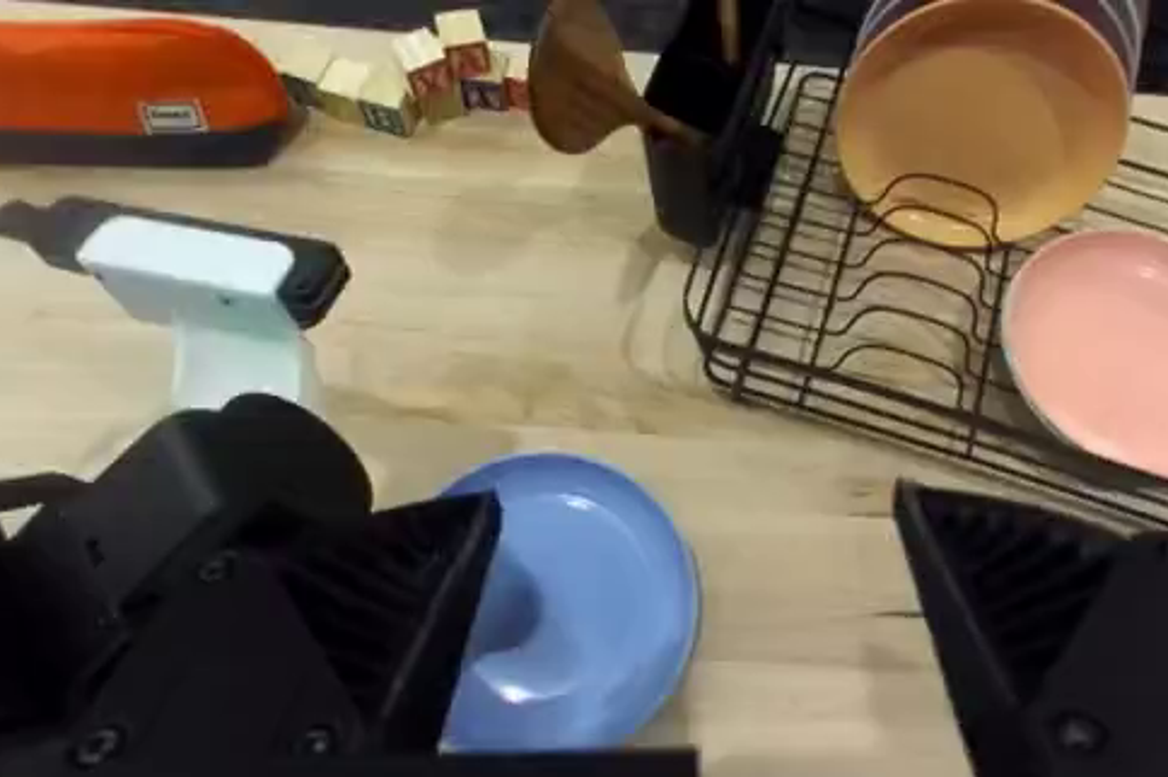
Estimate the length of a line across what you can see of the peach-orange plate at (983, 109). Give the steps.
Actual span: about 17.6 cm
Opposite edges: (836, 124), (1128, 124)
Span in pixels = 1128 - 836 = 292 px
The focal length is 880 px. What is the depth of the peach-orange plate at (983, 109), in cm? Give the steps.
Depth = focal length * actual span / span in pixels = 880 * 17.6 / 292 = 53.0 cm
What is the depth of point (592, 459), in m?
0.520
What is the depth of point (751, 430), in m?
0.567
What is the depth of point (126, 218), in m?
0.321
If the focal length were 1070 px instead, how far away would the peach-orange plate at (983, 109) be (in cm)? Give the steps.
Depth = focal length * actual span / span in pixels = 1070 * 17.6 / 292 = 64.5 cm
